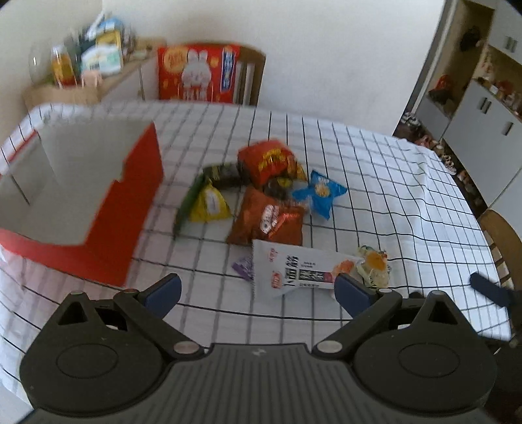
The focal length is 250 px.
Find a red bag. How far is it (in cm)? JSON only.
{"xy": [194, 72], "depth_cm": 87.0}
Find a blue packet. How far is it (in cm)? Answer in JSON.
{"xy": [321, 189], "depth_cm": 35.8}
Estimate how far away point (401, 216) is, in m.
0.391
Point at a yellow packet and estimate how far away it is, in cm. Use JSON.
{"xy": [211, 206], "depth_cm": 32.7}
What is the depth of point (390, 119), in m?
1.166
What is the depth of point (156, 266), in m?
0.292
